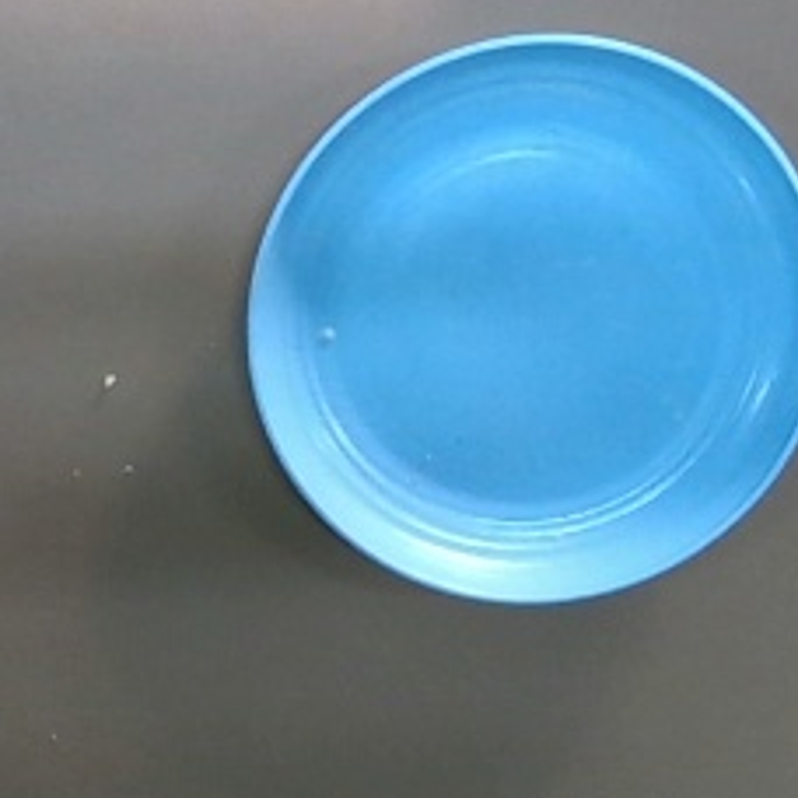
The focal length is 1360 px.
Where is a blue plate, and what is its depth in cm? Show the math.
Pixel: (540, 299)
Opposite edges: (540, 36), (540, 600)
Size in the image = 600 - 36 = 564 px
Actual size ≈ 19.8 cm
Depth = focal length · actual size / size in the image = 1360 · 19.8 / 564 = 47.7 cm
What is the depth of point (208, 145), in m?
0.47
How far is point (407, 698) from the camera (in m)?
0.52
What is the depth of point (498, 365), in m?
0.48
